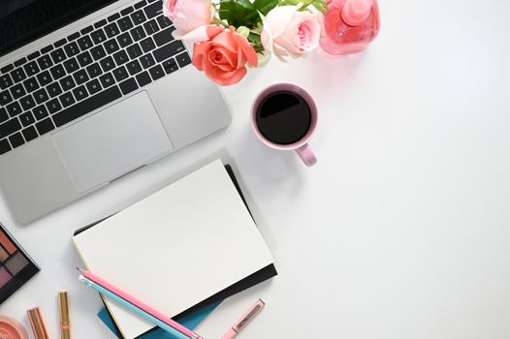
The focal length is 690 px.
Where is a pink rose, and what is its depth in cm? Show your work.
Position in the image: (224, 55)
Opposite edges: (194, 46), (256, 65)
Size in the image = sqrt((256 - 194)^2 + (65 - 46)^2) = 65 px
Actual size ≈ 6.8 cm
Distance = focal length * actual size / size in the image = 690 * 6.8 / 65 = 72.2 cm
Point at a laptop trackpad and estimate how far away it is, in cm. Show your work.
Position in the image: (112, 141)
Opposite edges: (65, 165), (160, 120)
Size in the image = sqrt((160 - 65)^2 + (165 - 120)^2) = 105 px
Actual size ≈ 13.9 cm
Distance = focal length * actual size / size in the image = 690 * 13.9 / 105 = 91.3 cm
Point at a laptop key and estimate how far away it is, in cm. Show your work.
Position in the image: (87, 106)
Opposite edges: (54, 121), (119, 90)
Size in the image = sqrt((119 - 54)^2 + (121 - 90)^2) = 72 px
Actual size ≈ 9.5 cm
Distance = focal length * actual size / size in the image = 690 * 9.5 / 72 = 91.0 cm
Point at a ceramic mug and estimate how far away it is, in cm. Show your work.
Position in the image: (285, 118)
Opposite edges: (267, 88), (313, 164)
Size in the image = sqrt((313 - 267)^2 + (164 - 88)^2) = 89 px
Actual size ≈ 11.4 cm
Distance = focal length * actual size / size in the image = 690 * 11.4 / 89 = 88.4 cm
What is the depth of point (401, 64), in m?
0.935
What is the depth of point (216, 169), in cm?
90.6
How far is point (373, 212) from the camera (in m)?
0.932
